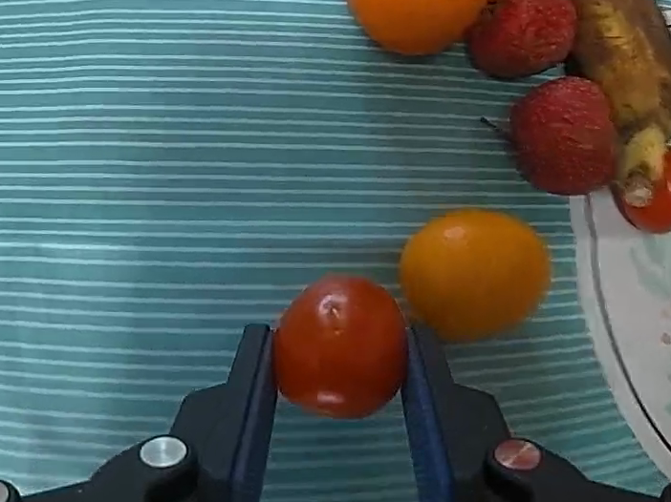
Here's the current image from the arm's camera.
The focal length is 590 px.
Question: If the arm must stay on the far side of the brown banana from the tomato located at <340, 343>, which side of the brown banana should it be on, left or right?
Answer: right

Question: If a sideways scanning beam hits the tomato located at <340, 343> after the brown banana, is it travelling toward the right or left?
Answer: left

